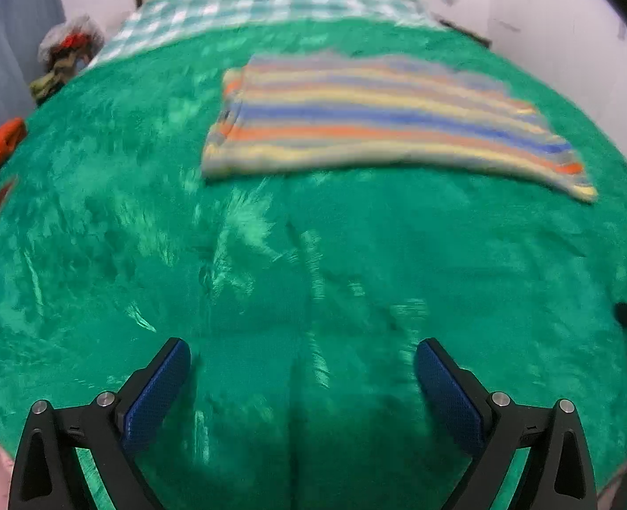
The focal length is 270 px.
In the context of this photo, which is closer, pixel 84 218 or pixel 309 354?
pixel 309 354

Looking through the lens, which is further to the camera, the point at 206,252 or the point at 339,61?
the point at 339,61

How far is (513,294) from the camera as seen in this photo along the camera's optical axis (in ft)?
0.399

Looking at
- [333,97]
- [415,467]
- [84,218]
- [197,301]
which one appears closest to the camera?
[415,467]

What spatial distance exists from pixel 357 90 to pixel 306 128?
9.9 cm

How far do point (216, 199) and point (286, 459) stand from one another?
14.4 cm

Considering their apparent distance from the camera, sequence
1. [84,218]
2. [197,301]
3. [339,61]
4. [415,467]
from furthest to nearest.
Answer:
[339,61] → [84,218] → [197,301] → [415,467]

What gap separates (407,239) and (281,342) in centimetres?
8.5

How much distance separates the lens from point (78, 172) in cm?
18.8

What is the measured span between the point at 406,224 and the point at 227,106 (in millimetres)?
185

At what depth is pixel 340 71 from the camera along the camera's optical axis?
275 millimetres

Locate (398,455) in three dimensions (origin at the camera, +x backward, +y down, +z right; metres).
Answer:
(-0.084, 0.081, 0.036)

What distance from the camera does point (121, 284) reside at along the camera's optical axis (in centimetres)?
12.4

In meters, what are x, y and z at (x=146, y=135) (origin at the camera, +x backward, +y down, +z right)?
(-0.213, -0.120, -0.162)

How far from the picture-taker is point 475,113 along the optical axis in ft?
0.763

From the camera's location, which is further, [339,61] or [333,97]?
[339,61]

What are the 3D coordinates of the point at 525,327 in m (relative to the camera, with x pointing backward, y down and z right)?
(-0.111, 0.038, 0.116)

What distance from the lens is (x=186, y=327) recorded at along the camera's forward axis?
113 millimetres

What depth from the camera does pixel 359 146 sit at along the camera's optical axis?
0.585ft

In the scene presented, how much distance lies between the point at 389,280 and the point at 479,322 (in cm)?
5.2

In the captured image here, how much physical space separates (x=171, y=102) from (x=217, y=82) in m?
0.067

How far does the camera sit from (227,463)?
3.19 inches

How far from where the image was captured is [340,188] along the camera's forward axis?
16.0 centimetres
